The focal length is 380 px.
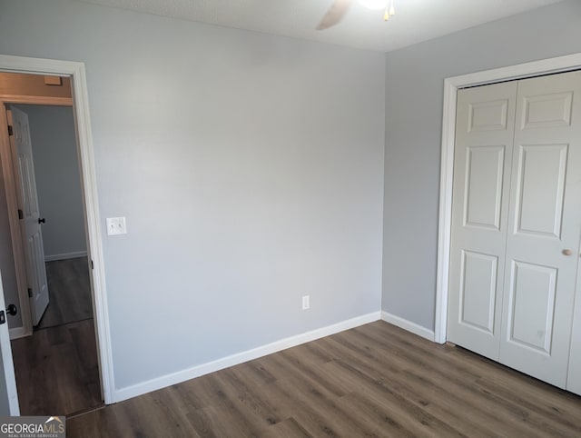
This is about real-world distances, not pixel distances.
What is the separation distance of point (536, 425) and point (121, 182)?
298 cm

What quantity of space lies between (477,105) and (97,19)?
2715mm

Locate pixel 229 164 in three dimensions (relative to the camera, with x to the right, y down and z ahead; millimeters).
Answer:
(-459, -405, 2822)

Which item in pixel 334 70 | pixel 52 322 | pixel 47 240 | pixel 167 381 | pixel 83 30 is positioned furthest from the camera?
pixel 47 240

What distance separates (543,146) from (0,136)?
14.4ft

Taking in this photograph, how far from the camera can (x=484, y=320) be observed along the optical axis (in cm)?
302

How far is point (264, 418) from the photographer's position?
2.39 metres

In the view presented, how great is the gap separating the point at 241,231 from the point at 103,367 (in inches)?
51.3

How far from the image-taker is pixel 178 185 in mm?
2641

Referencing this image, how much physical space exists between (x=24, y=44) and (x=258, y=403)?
2.59m

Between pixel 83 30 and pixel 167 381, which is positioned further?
pixel 167 381

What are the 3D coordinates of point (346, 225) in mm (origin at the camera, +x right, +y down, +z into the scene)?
(523, 64, 3527)

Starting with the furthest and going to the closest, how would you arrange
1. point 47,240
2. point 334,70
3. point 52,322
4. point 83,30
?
point 47,240 > point 52,322 > point 334,70 > point 83,30

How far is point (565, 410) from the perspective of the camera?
240 centimetres

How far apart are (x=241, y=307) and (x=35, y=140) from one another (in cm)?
531

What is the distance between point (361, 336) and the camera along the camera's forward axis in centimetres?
349

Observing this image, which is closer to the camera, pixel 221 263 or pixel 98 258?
pixel 98 258

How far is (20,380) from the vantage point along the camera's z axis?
9.32ft

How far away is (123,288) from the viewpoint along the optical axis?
252 centimetres

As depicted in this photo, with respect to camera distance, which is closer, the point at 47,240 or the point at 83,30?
the point at 83,30

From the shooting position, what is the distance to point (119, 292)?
2.51 meters

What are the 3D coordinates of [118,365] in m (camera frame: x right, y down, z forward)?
(-1.16, 0.99, 2.55)

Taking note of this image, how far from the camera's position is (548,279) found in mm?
2604
